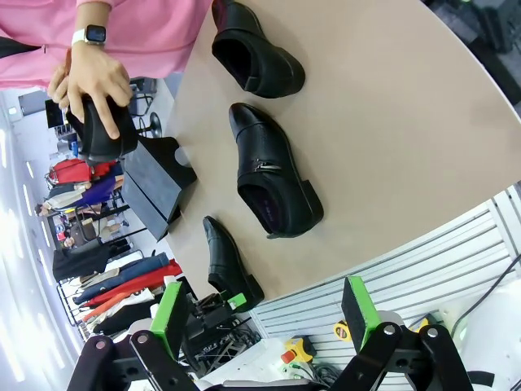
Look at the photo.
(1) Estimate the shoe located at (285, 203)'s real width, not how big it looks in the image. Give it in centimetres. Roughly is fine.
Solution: 10
